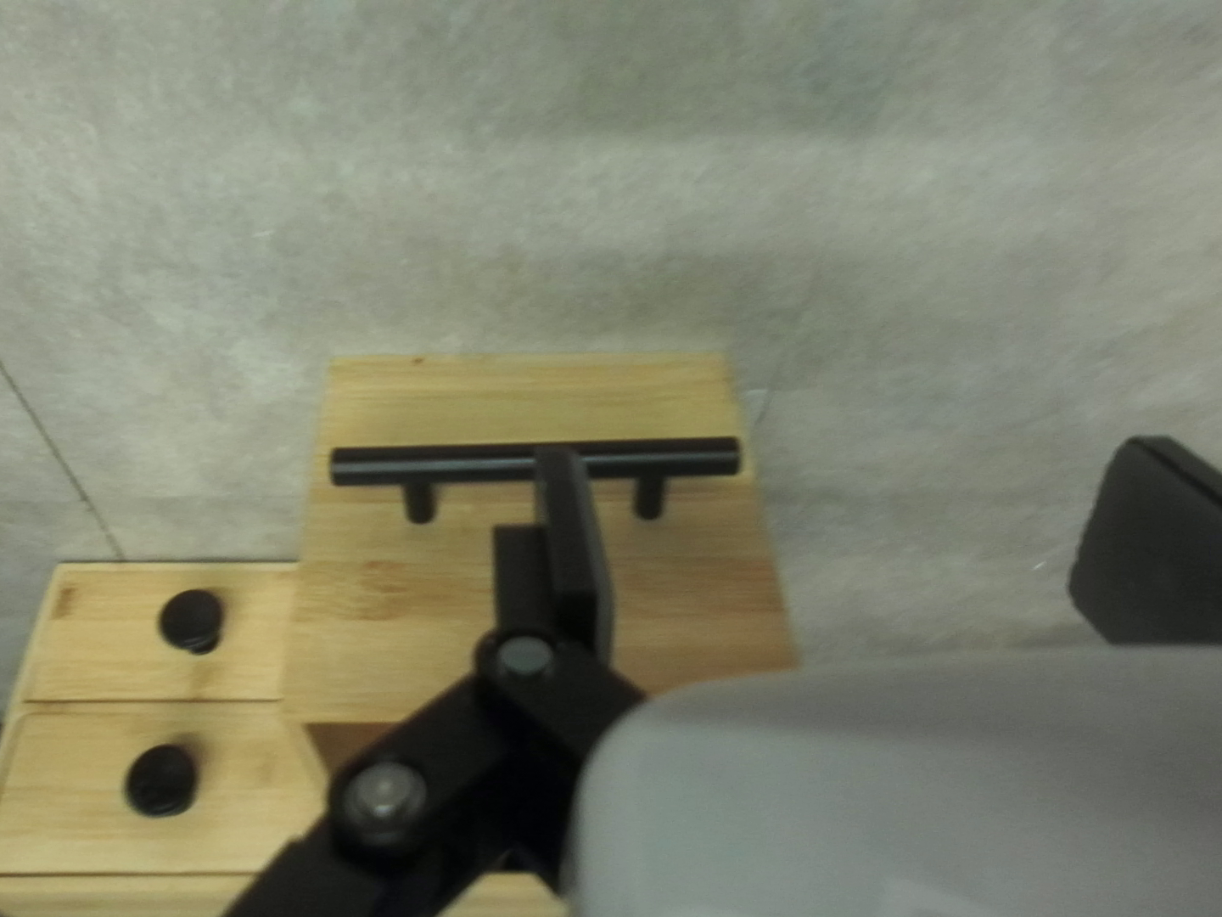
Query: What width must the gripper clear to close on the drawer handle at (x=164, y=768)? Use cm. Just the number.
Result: 3.2
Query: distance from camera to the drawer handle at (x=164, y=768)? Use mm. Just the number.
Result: 402
